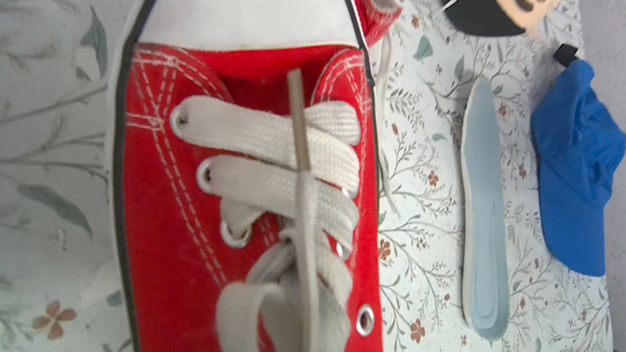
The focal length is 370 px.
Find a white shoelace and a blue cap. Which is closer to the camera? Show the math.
White shoelace: pixel (314, 204), depth ~ 9.5 cm
Blue cap: pixel (592, 144), depth ~ 50.6 cm
Depths: 9.5 < 50.6
Closer to the camera: white shoelace
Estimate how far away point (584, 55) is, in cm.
70.7
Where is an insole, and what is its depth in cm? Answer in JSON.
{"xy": [481, 144], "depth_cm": 37.3}
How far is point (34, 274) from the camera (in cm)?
15.6
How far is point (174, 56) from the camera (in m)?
0.105
